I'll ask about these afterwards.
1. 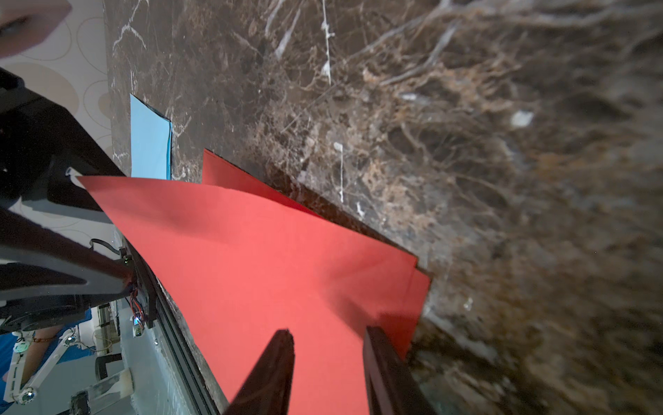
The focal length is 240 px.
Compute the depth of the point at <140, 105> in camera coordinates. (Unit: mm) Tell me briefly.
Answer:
Around 310 millimeters.
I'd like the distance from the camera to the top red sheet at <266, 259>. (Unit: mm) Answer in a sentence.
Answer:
The camera is 140 millimeters from the top red sheet at <266, 259>.
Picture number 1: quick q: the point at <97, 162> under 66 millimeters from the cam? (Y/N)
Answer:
N
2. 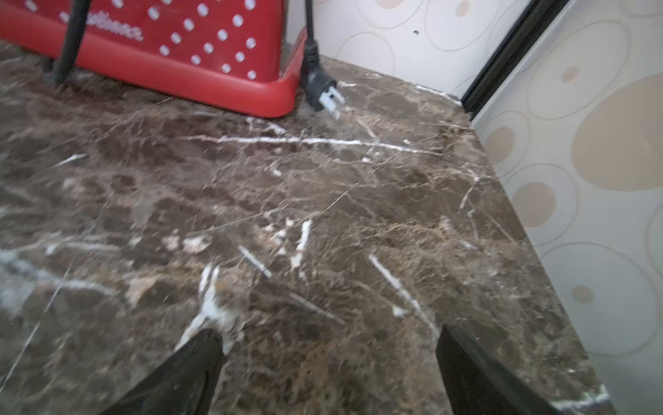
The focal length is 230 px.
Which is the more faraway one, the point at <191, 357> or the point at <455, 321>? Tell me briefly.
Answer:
That's the point at <455, 321>.
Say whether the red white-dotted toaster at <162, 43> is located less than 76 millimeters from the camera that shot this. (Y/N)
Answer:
N
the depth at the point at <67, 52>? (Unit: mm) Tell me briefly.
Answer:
The depth is 142 millimeters.
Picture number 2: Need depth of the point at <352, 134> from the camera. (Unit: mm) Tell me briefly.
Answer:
Depth: 264 millimeters.
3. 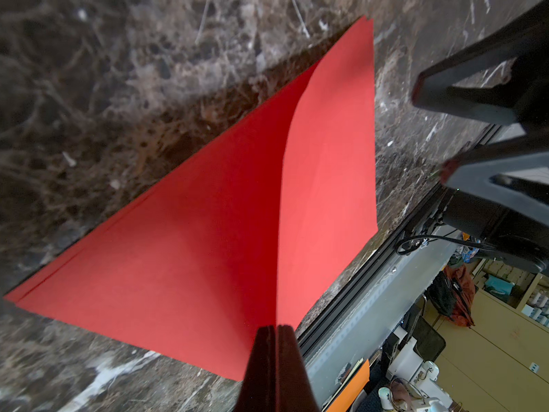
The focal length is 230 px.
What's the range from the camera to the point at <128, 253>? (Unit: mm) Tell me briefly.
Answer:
Close to 92 millimeters.
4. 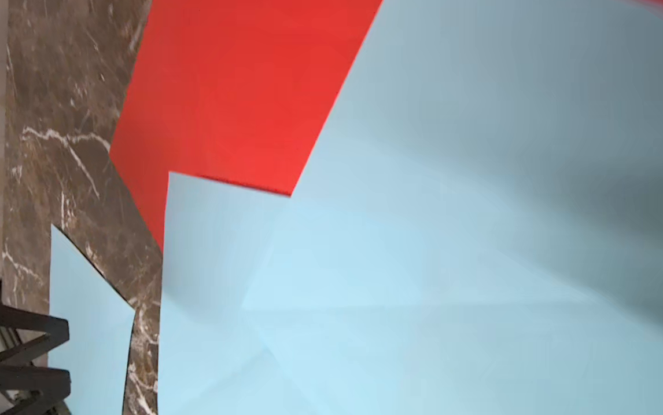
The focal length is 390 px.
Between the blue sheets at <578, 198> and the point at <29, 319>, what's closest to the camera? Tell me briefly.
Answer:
The blue sheets at <578, 198>.
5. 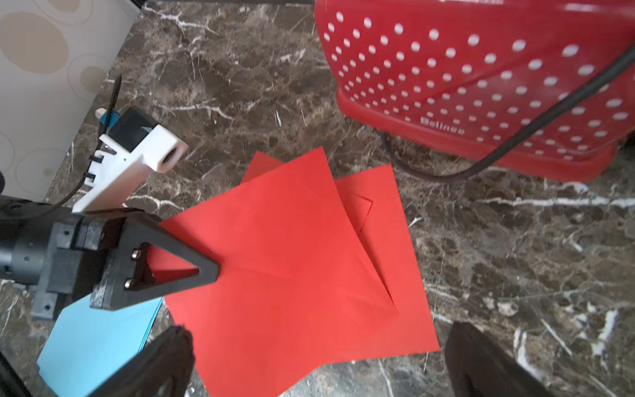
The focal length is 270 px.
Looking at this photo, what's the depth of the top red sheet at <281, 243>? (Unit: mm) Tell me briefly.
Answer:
Roughly 245 millimeters.
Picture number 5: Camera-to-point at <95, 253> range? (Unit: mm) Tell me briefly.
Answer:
183 millimeters, roughly.
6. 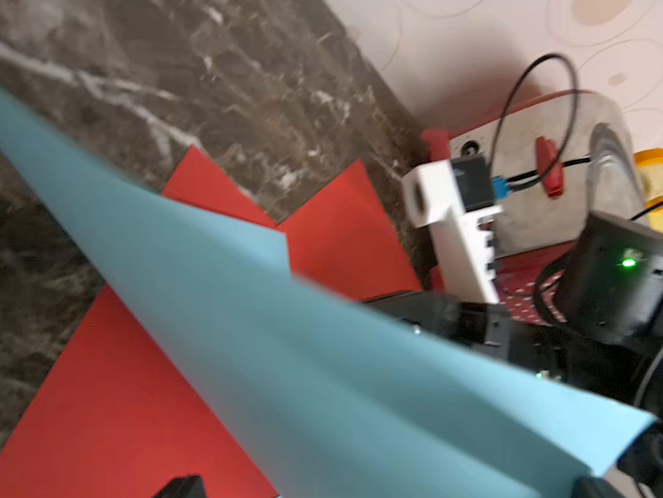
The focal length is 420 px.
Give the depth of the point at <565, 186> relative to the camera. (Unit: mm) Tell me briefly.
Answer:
Depth: 326 millimeters.
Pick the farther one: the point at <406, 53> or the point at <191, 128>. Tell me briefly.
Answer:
The point at <406, 53> sits farther back.
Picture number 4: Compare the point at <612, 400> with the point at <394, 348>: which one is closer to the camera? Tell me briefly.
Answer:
The point at <612, 400>, it seems.
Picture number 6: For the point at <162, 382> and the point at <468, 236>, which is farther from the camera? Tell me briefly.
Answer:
The point at <468, 236> is farther.
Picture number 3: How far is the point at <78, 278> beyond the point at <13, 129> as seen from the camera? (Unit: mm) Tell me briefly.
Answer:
I'd say 25 millimeters.
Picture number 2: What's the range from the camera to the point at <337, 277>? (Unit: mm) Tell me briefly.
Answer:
It's roughly 168 millimeters from the lens.
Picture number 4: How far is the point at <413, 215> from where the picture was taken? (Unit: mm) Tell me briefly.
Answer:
Somewhere near 166 millimeters.
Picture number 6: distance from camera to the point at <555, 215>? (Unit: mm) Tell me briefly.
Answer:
Somewhere near 324 millimeters.
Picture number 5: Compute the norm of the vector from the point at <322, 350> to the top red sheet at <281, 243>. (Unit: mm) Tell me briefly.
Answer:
Roughly 107 millimeters in a straight line.
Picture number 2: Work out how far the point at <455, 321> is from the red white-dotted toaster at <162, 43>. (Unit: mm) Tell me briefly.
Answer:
They're about 303 millimeters apart.
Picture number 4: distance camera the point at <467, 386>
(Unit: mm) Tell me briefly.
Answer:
Its depth is about 153 millimeters.
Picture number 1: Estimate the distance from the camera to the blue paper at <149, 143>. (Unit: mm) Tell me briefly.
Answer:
Maybe 292 millimeters.
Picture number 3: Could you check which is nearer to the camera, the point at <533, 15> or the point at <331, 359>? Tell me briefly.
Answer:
It looks like the point at <533, 15> is nearer.
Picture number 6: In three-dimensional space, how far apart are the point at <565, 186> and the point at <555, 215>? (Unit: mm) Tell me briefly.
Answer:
Close to 25 millimeters.
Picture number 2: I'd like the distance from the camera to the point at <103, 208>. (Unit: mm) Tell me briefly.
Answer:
153 millimeters from the camera.
